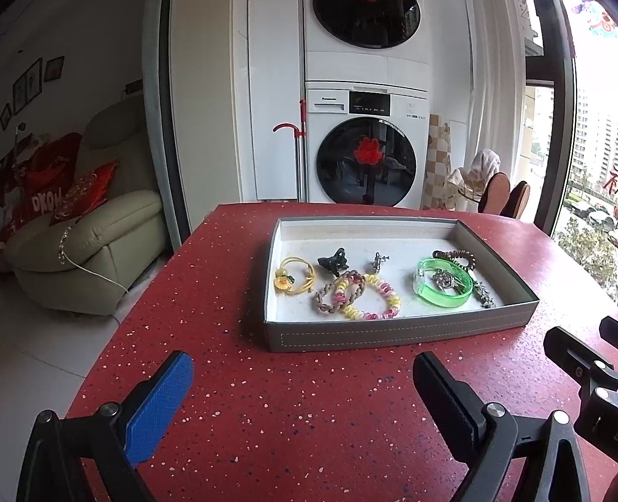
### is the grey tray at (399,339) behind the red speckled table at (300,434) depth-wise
Yes

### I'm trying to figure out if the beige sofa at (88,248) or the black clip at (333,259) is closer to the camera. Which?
The black clip

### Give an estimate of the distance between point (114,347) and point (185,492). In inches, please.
6.8 inches

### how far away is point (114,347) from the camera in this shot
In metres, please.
0.210 metres

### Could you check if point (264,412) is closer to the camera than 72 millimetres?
No

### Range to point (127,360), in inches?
7.8 inches

